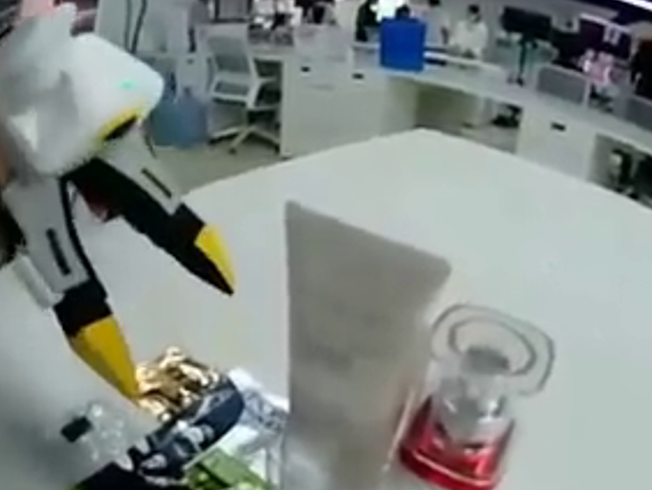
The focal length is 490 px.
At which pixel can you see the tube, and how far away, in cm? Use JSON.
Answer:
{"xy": [352, 357], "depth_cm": 15.7}

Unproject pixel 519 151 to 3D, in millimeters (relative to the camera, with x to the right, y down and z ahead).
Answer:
(943, -503, 2260)

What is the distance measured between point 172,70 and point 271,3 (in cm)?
221.7

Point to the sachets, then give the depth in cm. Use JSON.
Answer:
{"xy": [174, 481], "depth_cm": 25.4}

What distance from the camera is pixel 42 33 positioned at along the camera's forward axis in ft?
0.575

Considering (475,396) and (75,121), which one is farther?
(75,121)

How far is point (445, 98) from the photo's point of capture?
3.125 metres

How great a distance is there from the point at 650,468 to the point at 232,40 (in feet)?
11.557

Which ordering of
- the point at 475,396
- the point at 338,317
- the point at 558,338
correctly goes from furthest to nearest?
the point at 558,338
the point at 338,317
the point at 475,396

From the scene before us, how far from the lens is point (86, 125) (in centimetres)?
19.7

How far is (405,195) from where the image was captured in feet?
2.420

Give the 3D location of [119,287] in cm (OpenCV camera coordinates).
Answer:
(-20.6, 3.6, 45.5)

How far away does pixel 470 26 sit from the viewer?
14.635 feet

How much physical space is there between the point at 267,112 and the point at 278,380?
3307 millimetres

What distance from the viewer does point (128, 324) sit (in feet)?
1.315

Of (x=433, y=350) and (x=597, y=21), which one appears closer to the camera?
(x=433, y=350)

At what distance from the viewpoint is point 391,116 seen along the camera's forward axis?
9.143 feet

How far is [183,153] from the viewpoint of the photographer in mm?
3311
